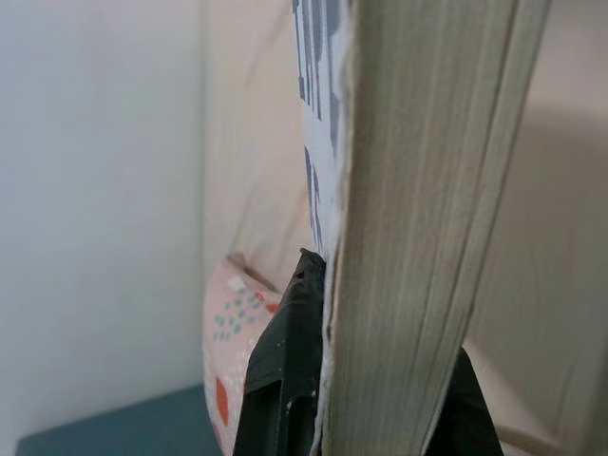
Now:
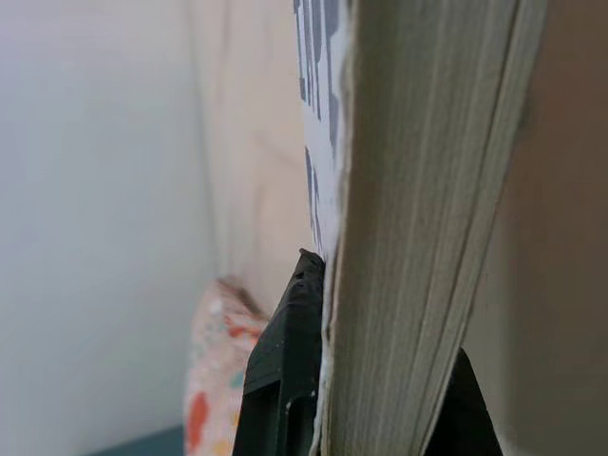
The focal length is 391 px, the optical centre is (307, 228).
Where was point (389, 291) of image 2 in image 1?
moved
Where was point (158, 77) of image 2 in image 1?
[161, 27]
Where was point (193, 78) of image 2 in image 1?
[196, 35]
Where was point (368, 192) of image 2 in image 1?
moved
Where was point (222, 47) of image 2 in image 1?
[266, 19]
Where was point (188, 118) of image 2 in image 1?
[187, 76]
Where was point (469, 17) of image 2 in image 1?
on the gripper
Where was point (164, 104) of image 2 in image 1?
[165, 57]
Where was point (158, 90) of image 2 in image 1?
[159, 42]
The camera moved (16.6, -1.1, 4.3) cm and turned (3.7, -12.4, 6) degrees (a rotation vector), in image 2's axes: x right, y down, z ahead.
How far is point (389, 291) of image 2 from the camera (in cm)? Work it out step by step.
Match in image 1: it moved, so can't triangulate
Estimated depth ≈ 6.0 cm
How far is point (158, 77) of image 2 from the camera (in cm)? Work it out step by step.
Match in image 1: (161, 27)
Lens distortion: small
Corrected for the turn = (161, 27) rotated by (-3.7, 12.4, -6) degrees = (237, 79)
Disparity in x = 237 - 158 = 79 px
Pixels from centre = 237 - 307 = -70 px
Depth = (focal length * move right - pixels from centre * move ahead) / disparity = (391 * 16.6 - (-70) * 4.3) / 79 = (6490.6 - (-301)) / 79 = 6791.6 / 79 = 86.0 cm
